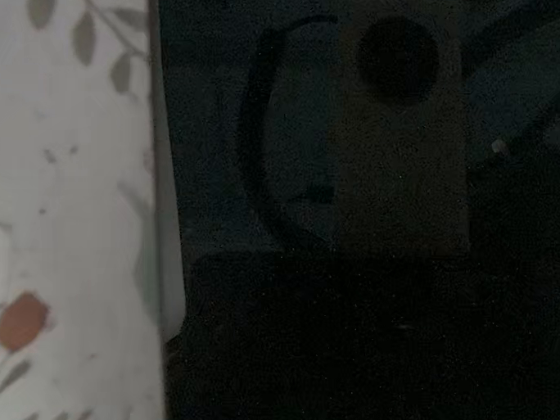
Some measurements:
From where the picture was taken, the black phone located at (x=412, y=124) is about 8.0 cm away.
The distance from the camera to pixel (x=133, y=322) comes out to 9.7 cm.
The distance from the camera to pixel (x=544, y=264) comes out to 8.1 cm.
Pixel (x=544, y=264) and the black phone located at (x=412, y=124) sit about 3.0 cm from each other.
The camera is separated from pixel (x=261, y=6) by 7.8 cm.
The distance between the lens and pixel (x=307, y=49) is 7.8 cm.
The actual distance between pixel (x=22, y=178) and pixel (x=549, y=209) is close to 8.0 cm.
The straight-line distance between pixel (x=261, y=6) and pixel (x=307, y=49) is 0.8 cm.
